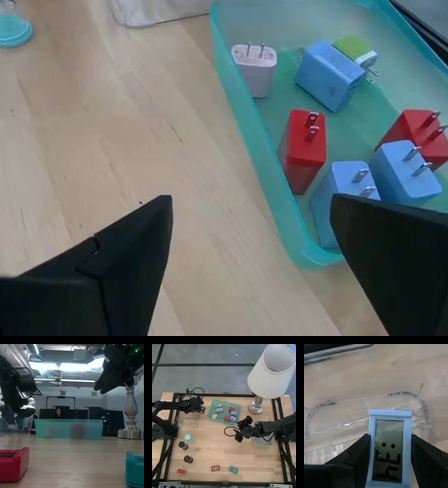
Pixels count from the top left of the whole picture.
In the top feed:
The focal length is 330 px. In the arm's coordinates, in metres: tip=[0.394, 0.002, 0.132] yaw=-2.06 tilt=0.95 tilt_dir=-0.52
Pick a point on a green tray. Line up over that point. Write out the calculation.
Green tray: pixel (259, 165)
Where the gripper would land: (232, 297)
Offset right in the image ≈ 0.023 m
Offset up in the image ≈ 0.102 m
Image right, in the arm's axes = (cos(yaw), sin(yaw)) = (cos(-2.06), sin(-2.06)) = (-0.470, -0.883)
Image up, in the arm's axes = (-sin(yaw), cos(yaw)) = (0.883, -0.470)
Move = offset right · image right + offset up · image up = 0.023 · (-0.470, -0.883) + 0.102 · (0.883, -0.470) = (0.079, -0.068) m
Target = tip + move = (0.394, 0.002) + (0.079, -0.068) = (0.473, -0.066) m
Length of the move = √(0.079² + (-0.068)²) = 0.104 m
Lined up before the move (within 0.02 m)? 0.104 ≥ 0.02, so no
